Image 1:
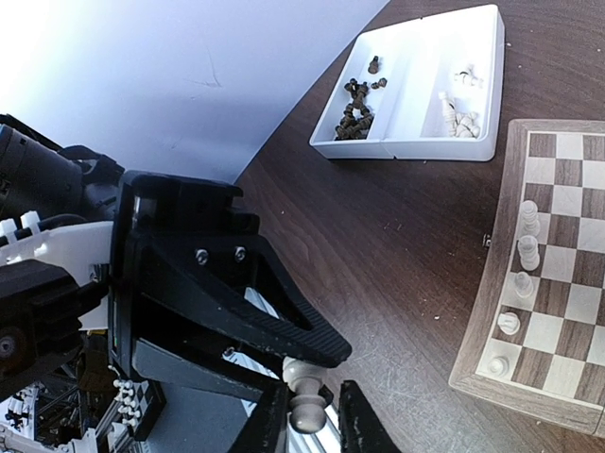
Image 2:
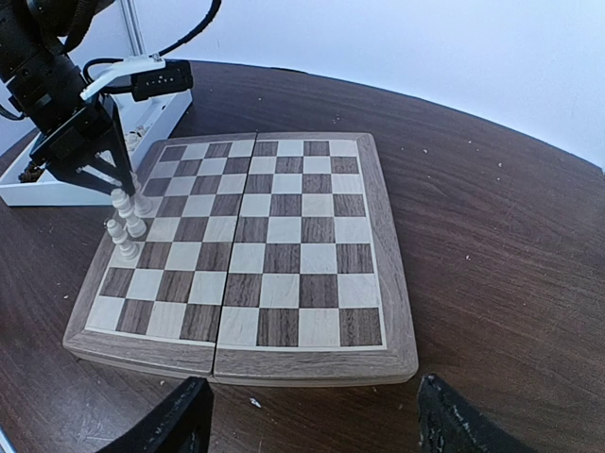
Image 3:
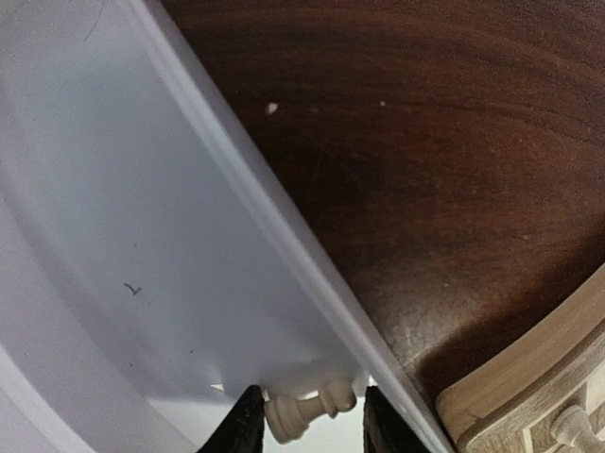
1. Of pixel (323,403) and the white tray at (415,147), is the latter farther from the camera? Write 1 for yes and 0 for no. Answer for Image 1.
1
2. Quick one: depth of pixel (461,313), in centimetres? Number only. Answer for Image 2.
25.0
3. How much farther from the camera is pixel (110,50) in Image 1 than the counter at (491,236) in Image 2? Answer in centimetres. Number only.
17.4
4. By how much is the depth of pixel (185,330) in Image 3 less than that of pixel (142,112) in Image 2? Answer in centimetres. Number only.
40.1
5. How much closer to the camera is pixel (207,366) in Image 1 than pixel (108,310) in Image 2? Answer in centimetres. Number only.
12.4
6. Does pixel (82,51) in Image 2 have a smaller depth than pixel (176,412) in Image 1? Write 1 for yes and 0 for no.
0
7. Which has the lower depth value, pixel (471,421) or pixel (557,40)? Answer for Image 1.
pixel (471,421)
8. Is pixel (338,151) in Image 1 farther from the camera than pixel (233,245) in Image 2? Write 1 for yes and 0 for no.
1
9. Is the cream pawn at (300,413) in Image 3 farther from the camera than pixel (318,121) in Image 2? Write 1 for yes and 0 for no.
0
